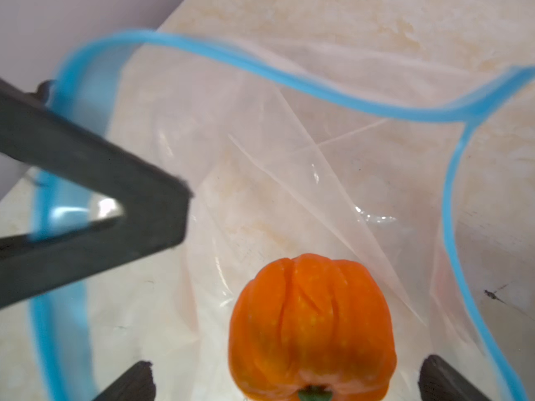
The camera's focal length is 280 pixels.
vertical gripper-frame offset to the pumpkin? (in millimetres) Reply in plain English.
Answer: That's 4 millimetres up, gripper frame.
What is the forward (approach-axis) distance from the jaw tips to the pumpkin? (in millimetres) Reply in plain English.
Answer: I'd say 11 millimetres.
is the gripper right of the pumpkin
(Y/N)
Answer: N.
